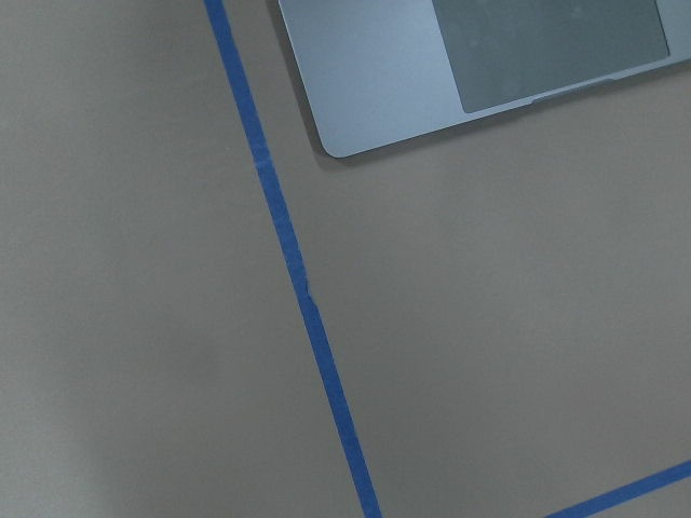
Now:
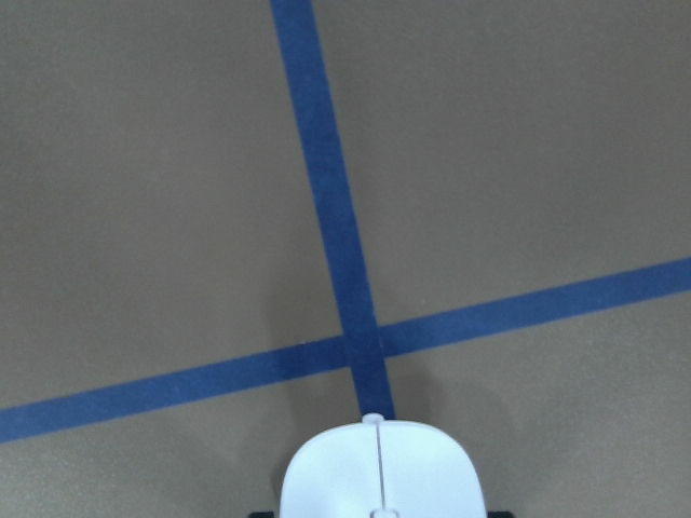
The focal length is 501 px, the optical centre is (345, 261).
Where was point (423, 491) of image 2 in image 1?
out of view
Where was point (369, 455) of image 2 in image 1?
out of view
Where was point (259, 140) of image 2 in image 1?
[332, 482]
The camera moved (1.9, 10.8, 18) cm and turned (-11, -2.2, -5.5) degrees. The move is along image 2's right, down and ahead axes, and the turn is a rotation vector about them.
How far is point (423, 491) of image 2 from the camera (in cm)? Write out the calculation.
Match in image 1: out of view, so can't triangulate
Depth by eye: about 13.3 cm
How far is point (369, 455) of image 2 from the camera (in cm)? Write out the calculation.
Match in image 1: out of view, so can't triangulate
Depth by eye: about 13.5 cm
